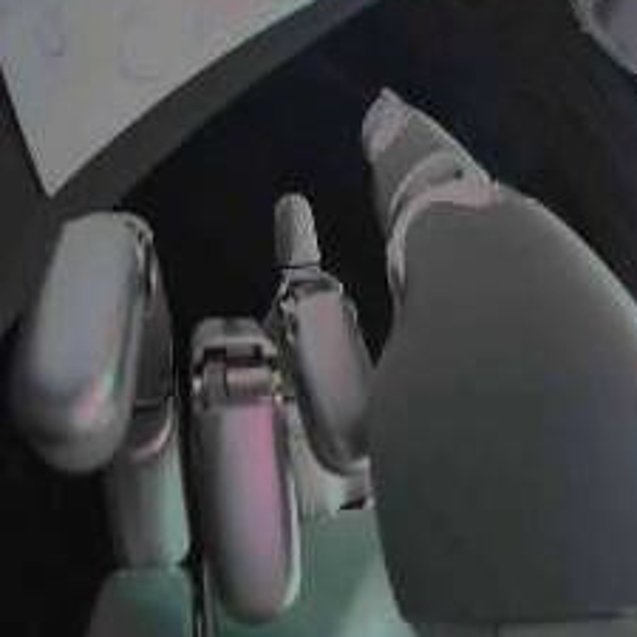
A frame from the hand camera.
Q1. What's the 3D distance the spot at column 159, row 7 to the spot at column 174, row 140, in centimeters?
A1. Looks like 13.7 centimeters.

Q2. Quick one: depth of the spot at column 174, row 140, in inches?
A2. 11.9 inches or so.

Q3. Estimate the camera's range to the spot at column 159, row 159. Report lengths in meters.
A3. 0.302 meters.

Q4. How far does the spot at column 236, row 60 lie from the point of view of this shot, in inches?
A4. Around 11.8 inches.

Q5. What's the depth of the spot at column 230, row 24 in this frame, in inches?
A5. Depth: 9.3 inches.

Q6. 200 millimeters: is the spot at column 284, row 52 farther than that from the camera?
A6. yes

